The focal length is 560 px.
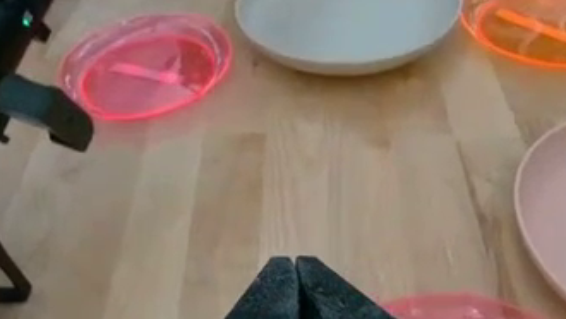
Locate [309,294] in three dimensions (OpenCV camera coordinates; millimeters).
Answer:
(4, 21, 87)

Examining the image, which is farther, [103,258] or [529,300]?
[103,258]

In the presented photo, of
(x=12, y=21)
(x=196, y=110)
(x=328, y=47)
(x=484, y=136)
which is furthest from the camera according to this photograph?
(x=328, y=47)

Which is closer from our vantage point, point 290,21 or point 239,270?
point 239,270

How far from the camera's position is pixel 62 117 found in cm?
30.0

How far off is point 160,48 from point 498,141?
0.301m

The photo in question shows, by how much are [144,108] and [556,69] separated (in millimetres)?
331

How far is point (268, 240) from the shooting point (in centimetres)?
35.4

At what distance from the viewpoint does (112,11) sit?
575mm

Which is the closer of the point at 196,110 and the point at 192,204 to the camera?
the point at 192,204

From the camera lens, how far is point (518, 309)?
0.309m

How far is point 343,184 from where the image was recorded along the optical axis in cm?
38.4

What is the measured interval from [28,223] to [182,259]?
120mm

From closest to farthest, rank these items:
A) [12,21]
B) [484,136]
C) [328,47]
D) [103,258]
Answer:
[12,21] → [103,258] → [484,136] → [328,47]

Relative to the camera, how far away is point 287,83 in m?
0.470

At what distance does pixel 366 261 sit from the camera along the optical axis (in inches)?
13.33

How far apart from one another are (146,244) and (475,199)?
0.710 ft

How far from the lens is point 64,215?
38.0cm

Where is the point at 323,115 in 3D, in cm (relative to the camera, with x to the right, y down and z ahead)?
(3.0, -3.3, 43.8)

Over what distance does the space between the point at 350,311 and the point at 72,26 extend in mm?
553

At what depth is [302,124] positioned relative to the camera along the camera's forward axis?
431 mm

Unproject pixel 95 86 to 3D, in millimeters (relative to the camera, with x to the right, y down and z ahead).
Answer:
(-165, -64, 481)

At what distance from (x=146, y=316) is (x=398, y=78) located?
0.911ft
